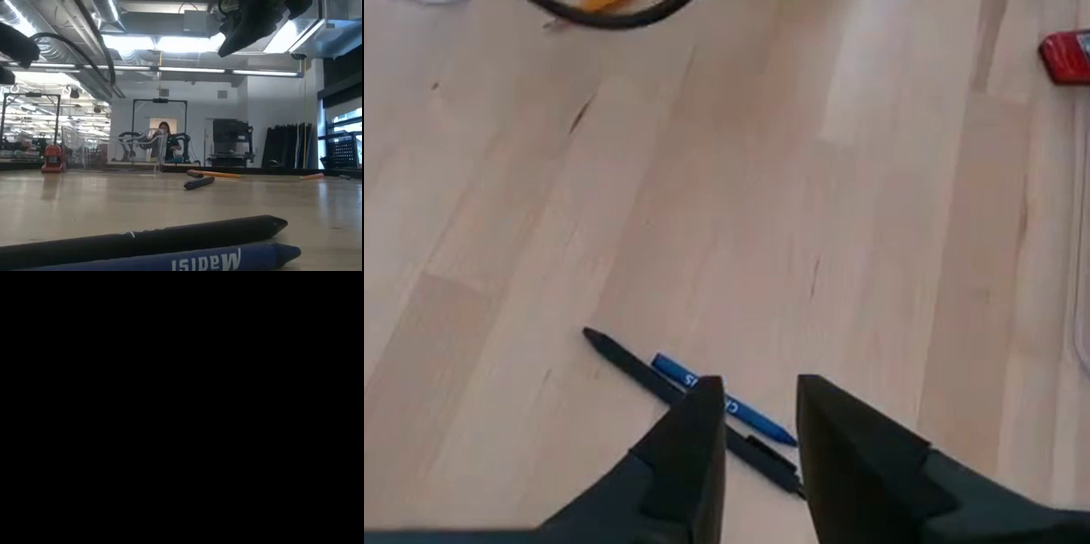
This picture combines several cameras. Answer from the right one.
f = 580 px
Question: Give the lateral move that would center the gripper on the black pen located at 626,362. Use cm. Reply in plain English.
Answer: Taken left-right from the claw, the black pen located at 626,362 is located 5.6 cm to the left.

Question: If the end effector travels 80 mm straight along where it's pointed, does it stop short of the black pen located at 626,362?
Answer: yes

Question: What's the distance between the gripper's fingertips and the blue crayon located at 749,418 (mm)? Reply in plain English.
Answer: The separation between the fingertips and the blue crayon located at 749,418 measures 199 mm.

